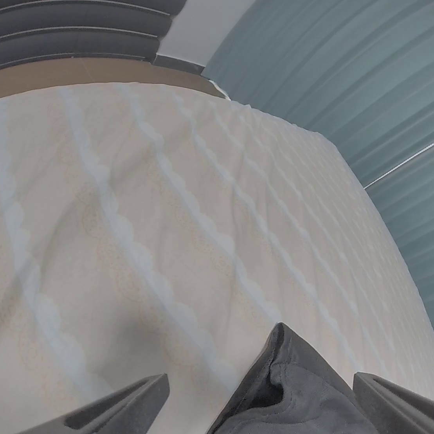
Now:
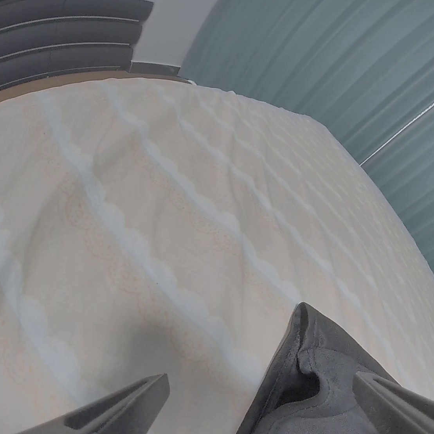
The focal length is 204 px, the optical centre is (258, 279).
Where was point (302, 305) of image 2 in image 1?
[280, 325]
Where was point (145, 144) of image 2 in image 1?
[159, 159]
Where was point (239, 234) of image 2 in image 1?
[233, 255]
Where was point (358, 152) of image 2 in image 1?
[363, 175]
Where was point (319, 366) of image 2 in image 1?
[287, 380]
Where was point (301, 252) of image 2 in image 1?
[288, 275]
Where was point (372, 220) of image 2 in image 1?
[365, 246]
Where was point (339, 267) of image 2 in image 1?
[323, 292]
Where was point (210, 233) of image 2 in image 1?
[207, 252]
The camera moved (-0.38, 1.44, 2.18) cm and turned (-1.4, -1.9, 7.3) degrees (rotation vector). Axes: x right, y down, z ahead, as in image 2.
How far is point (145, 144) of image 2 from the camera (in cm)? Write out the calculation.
In image 1: (159, 159)
Lens distortion: too large to triangulate
Estimated depth ≈ 16.0 cm
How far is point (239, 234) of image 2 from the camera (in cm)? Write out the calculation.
In image 1: (233, 255)
Lens distortion: small
Without the rotation = (233, 255) rotated by (1.4, 1.9, -7.3) degrees = (237, 253)
Shift in y = 253 − 234 = 19 px
Pixels from centre = 253 − 279 = -26 px
Depth = (focal length × move down − pixels from centre × move ahead) ÷ shift = (204 × 1.44 − (-26) × 2.18) ÷ 19 = (293.76 − (-56.68)) ÷ 19 = 350.44 ÷ 19 = 18.4 cm
